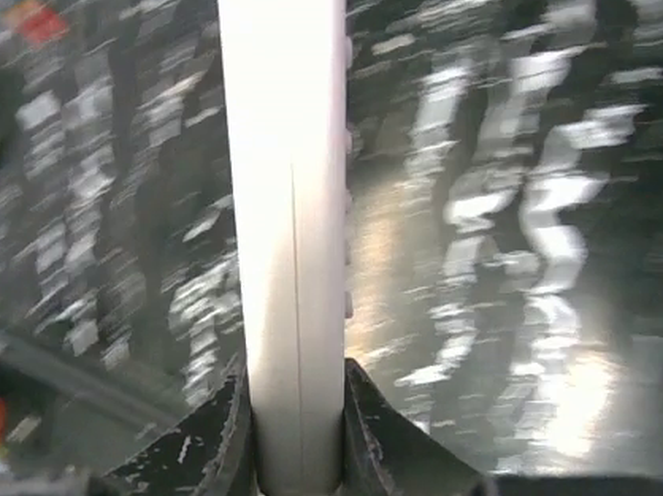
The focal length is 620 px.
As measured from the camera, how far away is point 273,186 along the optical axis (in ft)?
0.284

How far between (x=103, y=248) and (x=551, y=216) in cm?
32.3

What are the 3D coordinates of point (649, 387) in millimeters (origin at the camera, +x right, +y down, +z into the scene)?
(160, 70, 312)

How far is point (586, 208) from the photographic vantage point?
0.319m

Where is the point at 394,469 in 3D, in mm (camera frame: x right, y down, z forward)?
(8, 29, 80)

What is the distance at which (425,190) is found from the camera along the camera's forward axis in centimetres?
35.5

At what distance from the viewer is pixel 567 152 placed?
0.321 m

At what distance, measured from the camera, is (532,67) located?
0.325 metres

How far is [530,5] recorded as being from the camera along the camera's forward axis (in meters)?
0.322

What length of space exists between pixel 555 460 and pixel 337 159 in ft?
1.001

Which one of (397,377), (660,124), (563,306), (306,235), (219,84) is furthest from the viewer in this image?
(219,84)

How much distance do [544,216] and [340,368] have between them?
254 millimetres

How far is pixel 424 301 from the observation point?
1.186 feet

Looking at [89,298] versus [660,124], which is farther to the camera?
[89,298]

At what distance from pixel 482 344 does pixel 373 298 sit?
7.0cm

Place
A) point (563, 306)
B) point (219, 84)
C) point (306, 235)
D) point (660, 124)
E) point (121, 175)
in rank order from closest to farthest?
point (306, 235)
point (660, 124)
point (563, 306)
point (219, 84)
point (121, 175)

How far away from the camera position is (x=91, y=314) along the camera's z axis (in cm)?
48.6

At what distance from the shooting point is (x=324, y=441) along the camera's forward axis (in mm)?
104

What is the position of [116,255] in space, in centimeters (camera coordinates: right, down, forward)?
(-16.3, 0.6, 46.7)

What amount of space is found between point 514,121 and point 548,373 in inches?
5.30

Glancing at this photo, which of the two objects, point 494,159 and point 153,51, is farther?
point 153,51

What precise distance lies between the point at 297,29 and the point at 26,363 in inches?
20.76

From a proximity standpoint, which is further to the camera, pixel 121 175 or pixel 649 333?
pixel 121 175
